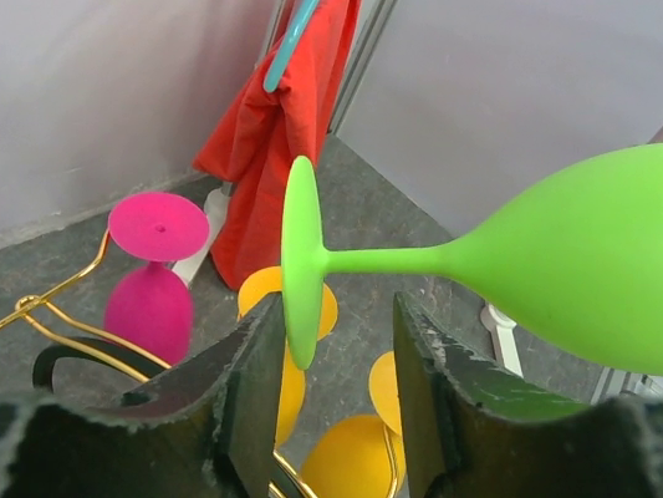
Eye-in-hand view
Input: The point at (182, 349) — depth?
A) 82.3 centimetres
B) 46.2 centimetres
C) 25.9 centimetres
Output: B
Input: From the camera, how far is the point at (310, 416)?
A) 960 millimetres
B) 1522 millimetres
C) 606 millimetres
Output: C
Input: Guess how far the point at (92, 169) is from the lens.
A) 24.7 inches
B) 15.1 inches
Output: A
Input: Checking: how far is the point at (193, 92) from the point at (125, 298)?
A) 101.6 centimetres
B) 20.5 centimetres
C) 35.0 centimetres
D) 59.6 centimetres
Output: C
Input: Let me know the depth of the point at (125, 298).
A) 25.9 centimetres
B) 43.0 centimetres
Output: B
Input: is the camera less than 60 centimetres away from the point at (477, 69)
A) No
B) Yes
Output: A
